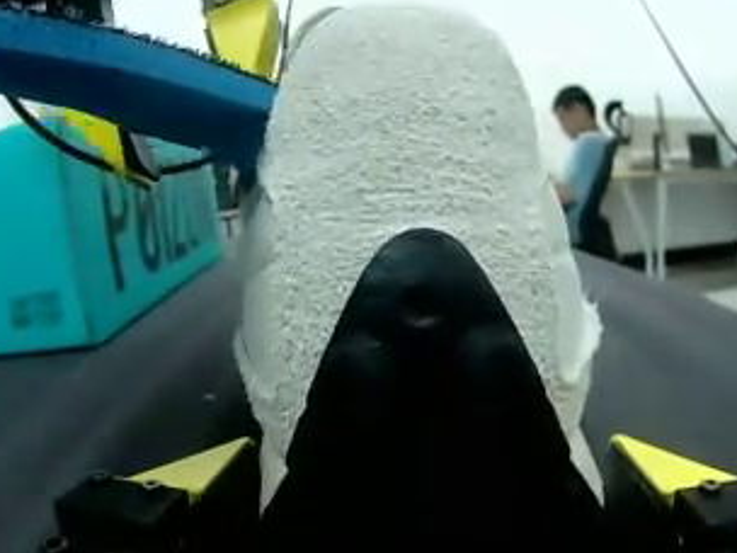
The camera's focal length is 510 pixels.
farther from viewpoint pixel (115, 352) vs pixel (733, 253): Pixel (733, 253).
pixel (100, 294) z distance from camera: 33.1 centimetres.
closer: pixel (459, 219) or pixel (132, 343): Pixel (459, 219).
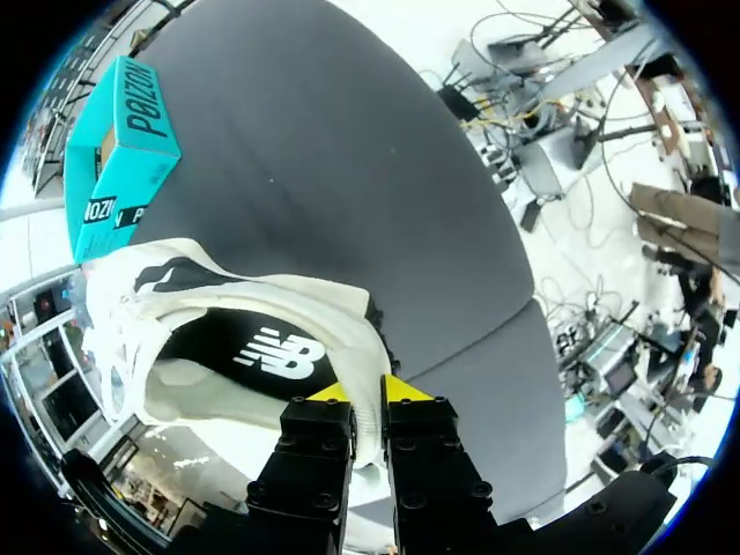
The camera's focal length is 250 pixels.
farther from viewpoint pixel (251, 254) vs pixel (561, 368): Pixel (561, 368).
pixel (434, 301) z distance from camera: 34.6 centimetres.
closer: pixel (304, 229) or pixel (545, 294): Pixel (304, 229).
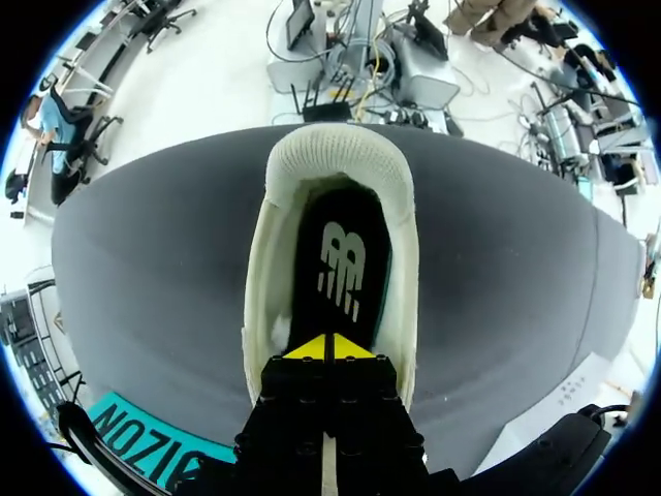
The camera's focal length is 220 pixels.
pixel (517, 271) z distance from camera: 17.0 centimetres.
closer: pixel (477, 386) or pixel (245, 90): Pixel (477, 386).
